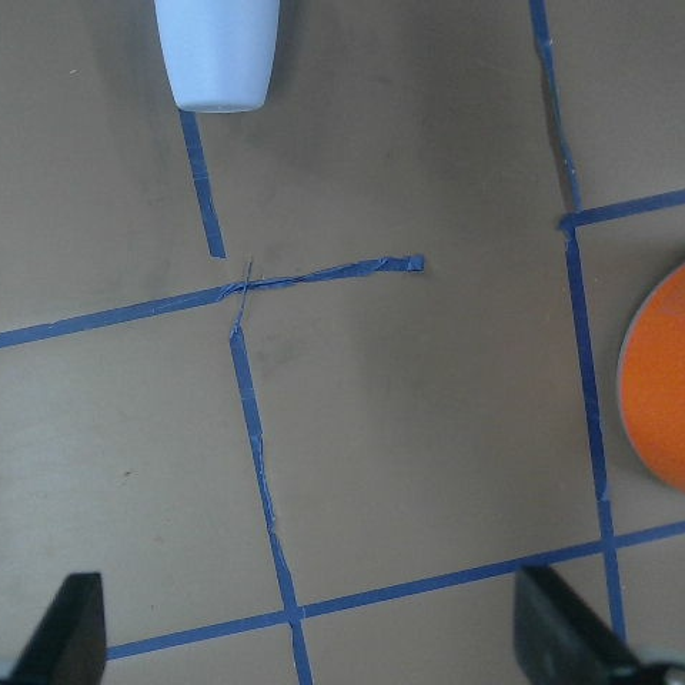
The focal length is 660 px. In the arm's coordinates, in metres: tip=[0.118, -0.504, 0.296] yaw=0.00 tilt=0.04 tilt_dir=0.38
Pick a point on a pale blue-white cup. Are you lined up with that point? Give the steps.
Pale blue-white cup: pixel (216, 42)
Going straight down, the gripper lands at: (260, 391)
Gap right in the image ≈ -0.024 m
Gap up in the image ≈ 0.209 m
Image right, in the arm's axes = (cos(yaw), sin(yaw)) = (cos(0.00), sin(0.00)) = (1.000, 0.000)
Image up, in the arm's axes = (-sin(yaw), cos(yaw)) = (0.000, 1.000)
Move = gap right × image right + gap up × image up = -0.024 × (1.000, 0.000) + 0.209 × (0.000, 1.000) = (-0.024, 0.209) m
New position = tip + move = (0.118, -0.504) + (-0.024, 0.209) = (0.094, -0.295) m
Distance to move = √((-0.024)² + 0.209²) = 0.210 m
Lined up (within 0.02 m)? 0.210 ≥ 0.02, so no
